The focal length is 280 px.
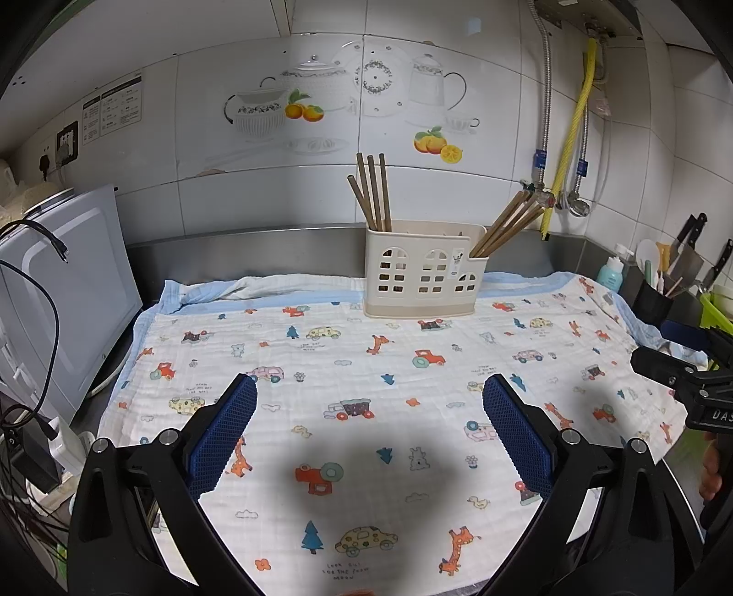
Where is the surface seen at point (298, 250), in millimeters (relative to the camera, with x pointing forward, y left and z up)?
(484, 124, 81)

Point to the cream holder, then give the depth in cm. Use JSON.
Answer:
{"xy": [424, 272], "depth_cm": 41.2}

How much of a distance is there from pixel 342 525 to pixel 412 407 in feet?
0.514

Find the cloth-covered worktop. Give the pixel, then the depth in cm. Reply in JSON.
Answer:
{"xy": [367, 367], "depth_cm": 35.3}

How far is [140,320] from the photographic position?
0.376 metres

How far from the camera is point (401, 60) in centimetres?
36.1

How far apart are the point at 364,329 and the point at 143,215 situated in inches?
18.86

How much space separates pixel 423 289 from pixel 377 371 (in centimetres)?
15.2

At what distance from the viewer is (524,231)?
0.560 metres

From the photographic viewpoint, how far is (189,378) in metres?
0.304

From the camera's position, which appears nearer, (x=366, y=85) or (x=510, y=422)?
(x=510, y=422)

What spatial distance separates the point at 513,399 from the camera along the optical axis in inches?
3.39

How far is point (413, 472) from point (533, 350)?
0.923 ft

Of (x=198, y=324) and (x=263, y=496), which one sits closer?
(x=263, y=496)

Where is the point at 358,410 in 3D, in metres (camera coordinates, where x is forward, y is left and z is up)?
(0.297, 0.013, -0.126)

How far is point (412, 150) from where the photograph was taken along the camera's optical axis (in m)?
0.457

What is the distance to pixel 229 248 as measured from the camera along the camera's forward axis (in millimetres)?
454

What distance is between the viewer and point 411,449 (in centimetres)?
25.4

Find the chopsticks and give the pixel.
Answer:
[374, 192]

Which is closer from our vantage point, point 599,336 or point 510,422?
point 510,422
